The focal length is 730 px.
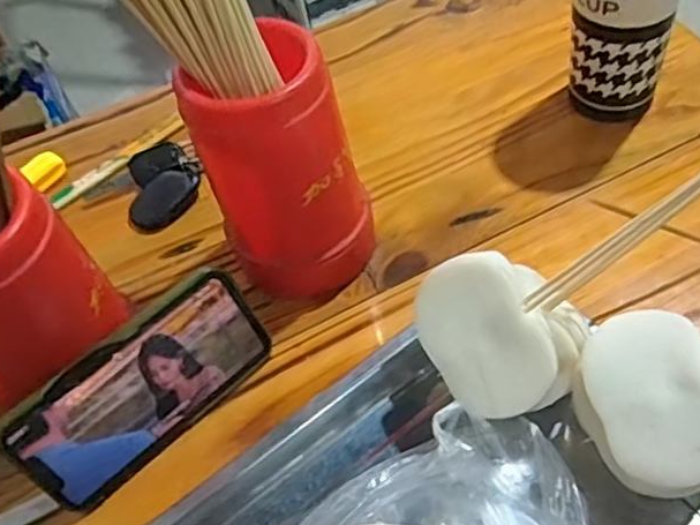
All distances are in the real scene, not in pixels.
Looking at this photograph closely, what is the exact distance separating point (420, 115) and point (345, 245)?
0.170 metres

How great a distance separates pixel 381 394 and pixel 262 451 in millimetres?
77

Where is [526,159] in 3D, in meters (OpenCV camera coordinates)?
(0.135, -0.077, 0.548)

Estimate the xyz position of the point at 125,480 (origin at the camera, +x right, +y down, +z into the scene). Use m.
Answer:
(-0.128, 0.128, 0.433)

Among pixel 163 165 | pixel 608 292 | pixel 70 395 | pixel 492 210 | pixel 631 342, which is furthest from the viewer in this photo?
pixel 163 165

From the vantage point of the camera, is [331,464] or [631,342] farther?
[331,464]

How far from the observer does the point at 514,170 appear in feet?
1.781

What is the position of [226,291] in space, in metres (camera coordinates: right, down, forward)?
(-0.070, 0.018, 0.441)

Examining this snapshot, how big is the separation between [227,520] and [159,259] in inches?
8.20

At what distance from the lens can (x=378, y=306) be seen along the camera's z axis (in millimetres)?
480

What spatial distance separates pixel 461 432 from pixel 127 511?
199 mm

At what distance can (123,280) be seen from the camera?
0.533m

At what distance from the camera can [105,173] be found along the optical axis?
58.7cm

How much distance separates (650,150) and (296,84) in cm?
28.1

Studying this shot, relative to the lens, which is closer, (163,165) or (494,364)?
(494,364)

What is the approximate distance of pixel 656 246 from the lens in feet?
1.570

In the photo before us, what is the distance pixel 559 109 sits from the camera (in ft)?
1.887

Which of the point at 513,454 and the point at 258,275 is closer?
the point at 513,454

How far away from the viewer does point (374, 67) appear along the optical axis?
25.06 inches

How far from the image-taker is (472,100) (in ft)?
1.951

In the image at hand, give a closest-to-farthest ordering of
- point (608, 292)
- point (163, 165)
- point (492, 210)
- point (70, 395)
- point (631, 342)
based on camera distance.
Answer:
1. point (631, 342)
2. point (70, 395)
3. point (608, 292)
4. point (492, 210)
5. point (163, 165)

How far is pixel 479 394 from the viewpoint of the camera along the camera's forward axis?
0.369 meters

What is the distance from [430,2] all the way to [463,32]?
0.052 m
